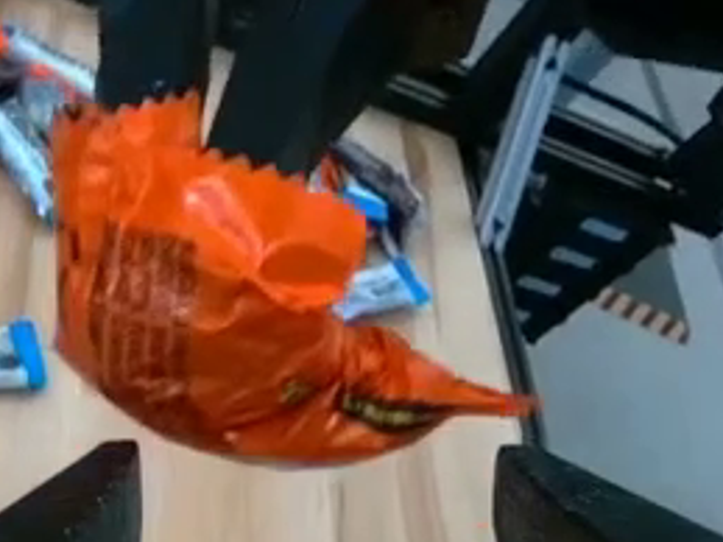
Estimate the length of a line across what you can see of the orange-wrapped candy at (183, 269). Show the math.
True size ≈ 5.3 cm
Edges: (56, 176), (415, 439)
Size in the image = √((415 - 56)² + (439 - 176)²) = 445 px
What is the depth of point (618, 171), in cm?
76.4
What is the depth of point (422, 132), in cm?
69.7
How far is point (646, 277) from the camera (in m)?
2.315
